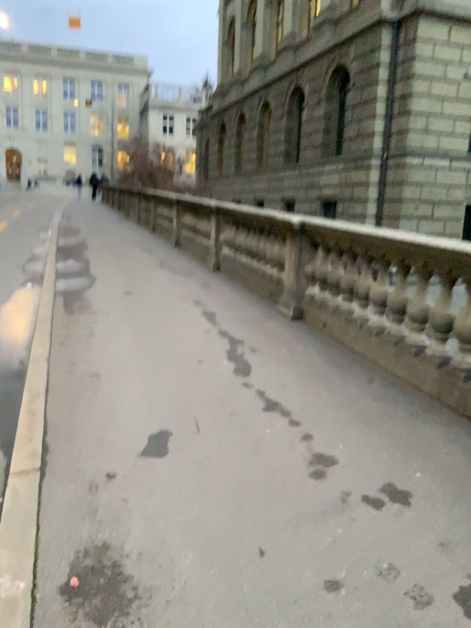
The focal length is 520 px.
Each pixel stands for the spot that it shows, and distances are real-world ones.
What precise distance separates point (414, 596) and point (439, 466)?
1.03 metres

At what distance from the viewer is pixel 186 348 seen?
14.4 feet

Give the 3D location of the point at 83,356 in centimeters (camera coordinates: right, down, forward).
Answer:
(-121, 39, 420)

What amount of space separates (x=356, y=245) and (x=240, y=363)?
157cm

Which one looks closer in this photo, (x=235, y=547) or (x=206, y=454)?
(x=235, y=547)

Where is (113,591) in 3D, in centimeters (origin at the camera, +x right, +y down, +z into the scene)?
(-44, 102, 187)

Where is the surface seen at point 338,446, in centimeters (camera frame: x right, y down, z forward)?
(60, 80, 300)

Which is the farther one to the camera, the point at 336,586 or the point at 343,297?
the point at 343,297

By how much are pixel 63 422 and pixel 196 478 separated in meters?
1.04

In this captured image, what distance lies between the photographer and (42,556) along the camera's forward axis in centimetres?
207

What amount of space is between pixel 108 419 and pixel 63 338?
1.48 m

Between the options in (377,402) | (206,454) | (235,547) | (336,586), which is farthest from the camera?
(377,402)

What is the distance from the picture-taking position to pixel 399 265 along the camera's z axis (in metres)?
4.10

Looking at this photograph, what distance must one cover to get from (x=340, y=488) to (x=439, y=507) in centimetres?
46

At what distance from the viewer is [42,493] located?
256 cm

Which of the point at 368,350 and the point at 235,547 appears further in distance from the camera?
the point at 368,350

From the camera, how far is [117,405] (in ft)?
11.4

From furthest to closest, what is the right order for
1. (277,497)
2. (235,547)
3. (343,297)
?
(343,297) > (277,497) > (235,547)

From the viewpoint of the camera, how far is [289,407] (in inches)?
137

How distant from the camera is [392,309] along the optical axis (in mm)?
4148

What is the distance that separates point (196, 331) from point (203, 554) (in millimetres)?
2738

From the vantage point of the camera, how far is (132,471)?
8.94 feet

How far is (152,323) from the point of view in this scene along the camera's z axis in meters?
4.88
